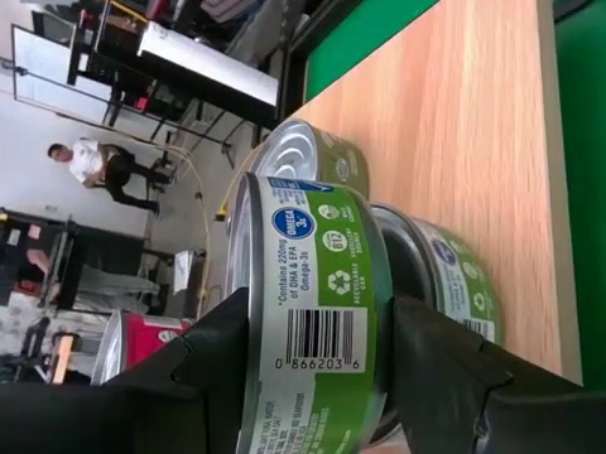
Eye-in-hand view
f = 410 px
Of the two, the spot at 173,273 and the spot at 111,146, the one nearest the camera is the spot at 173,273.
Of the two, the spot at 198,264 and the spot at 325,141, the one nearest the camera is the spot at 325,141.
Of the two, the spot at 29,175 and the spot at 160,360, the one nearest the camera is the spot at 160,360.
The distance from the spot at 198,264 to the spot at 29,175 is 193 cm.
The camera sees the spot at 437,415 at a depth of 7 cm.
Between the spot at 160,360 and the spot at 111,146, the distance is 411 cm.
